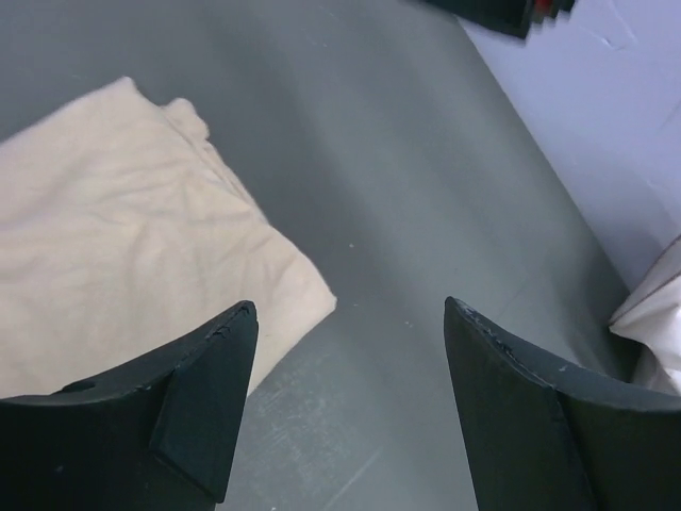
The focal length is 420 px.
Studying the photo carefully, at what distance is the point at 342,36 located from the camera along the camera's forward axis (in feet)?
1.420

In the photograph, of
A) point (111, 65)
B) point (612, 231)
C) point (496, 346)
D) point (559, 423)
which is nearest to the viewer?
point (559, 423)

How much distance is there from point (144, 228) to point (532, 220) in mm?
432

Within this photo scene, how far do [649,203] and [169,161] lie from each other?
0.573m

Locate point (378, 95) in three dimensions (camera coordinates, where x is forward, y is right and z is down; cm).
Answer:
(43.4, 3.4, -16.9)

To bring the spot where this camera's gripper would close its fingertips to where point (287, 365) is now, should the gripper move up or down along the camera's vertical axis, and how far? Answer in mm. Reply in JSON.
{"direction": "down", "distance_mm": 61}

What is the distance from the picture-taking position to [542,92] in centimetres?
55.7

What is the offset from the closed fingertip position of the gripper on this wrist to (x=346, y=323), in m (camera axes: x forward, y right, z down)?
(0.191, -0.001, 0.035)

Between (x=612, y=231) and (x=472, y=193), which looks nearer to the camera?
(x=472, y=193)

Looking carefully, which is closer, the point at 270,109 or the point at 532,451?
the point at 532,451

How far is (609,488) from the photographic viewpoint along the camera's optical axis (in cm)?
5.8

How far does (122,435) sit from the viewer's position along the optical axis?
0.209 feet

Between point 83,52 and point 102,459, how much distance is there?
33.6 centimetres

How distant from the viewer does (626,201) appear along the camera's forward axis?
0.552 metres

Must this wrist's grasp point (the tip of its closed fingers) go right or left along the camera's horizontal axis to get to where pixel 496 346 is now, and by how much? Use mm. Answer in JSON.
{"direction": "right", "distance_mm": 35}

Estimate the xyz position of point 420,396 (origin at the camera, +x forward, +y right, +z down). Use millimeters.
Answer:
(355, 64, 120)

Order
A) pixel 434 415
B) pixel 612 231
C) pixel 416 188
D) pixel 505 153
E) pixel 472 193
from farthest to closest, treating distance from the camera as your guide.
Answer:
pixel 612 231 → pixel 505 153 → pixel 472 193 → pixel 416 188 → pixel 434 415

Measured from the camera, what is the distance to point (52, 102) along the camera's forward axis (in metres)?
0.279

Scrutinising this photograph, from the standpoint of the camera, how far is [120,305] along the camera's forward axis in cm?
23.8

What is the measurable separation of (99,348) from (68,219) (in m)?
0.076

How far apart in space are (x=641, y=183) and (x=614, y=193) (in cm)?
3.3

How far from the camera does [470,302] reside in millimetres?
414

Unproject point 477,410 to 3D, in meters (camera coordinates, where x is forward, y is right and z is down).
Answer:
(0.109, 0.035, 0.041)

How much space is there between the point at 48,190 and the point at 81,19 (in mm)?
153

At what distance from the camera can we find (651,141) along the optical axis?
0.500 m

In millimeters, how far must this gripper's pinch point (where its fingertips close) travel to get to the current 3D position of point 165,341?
143

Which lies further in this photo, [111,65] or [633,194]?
[633,194]
